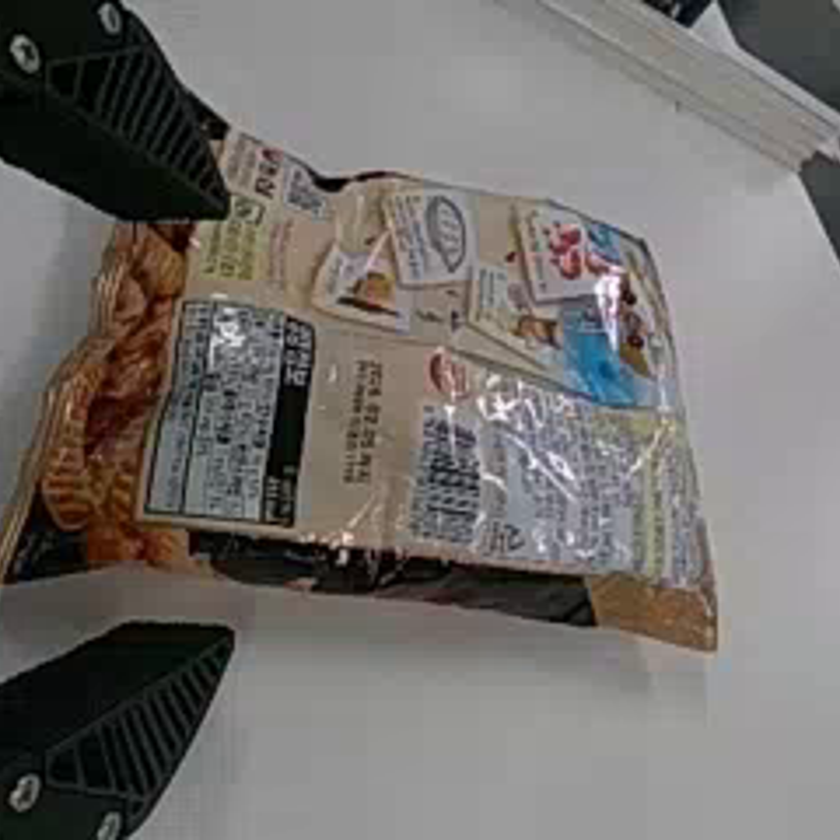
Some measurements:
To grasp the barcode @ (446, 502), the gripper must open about 1.7 centimeters.
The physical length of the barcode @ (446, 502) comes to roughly 3.4 centimeters.
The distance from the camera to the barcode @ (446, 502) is 20.9 centimeters.
